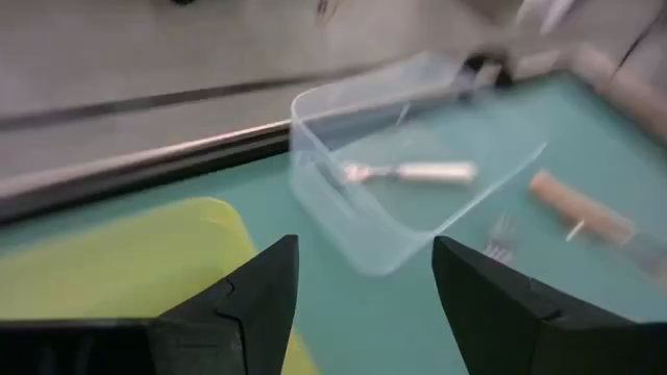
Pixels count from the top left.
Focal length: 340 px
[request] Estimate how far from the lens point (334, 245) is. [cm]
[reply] 26.6 cm.
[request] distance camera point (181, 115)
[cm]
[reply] Looks like 145.1 cm.
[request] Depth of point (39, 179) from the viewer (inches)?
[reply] Point (39, 179) sits about 8.9 in away.
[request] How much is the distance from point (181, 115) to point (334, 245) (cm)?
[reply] My estimate is 140.9 cm.
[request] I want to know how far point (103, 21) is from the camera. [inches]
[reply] Close to 66.3 in.
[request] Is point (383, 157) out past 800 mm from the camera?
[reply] Nope
